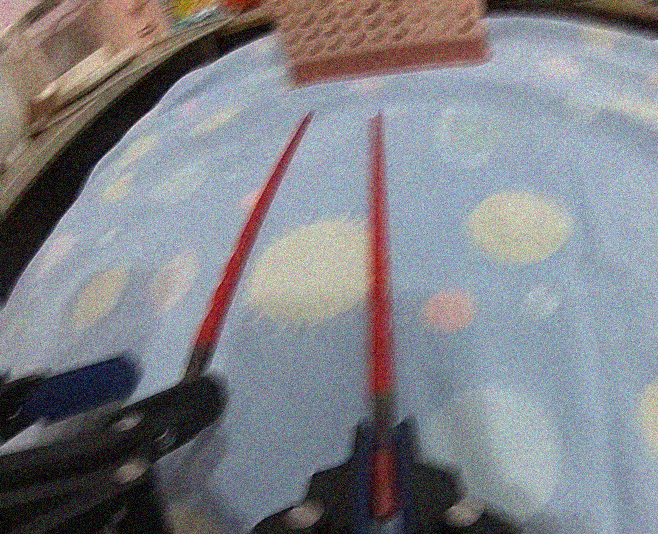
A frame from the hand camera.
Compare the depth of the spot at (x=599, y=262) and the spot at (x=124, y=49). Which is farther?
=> the spot at (x=124, y=49)
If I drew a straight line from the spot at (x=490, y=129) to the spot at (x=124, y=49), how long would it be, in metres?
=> 0.721 m
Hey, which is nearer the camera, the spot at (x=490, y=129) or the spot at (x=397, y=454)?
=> the spot at (x=397, y=454)
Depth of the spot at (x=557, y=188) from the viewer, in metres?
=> 0.174 m
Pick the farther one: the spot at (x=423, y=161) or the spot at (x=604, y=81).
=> the spot at (x=604, y=81)
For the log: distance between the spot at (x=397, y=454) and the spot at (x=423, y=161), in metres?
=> 0.162 m
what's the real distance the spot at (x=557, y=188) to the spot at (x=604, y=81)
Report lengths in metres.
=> 0.175 m
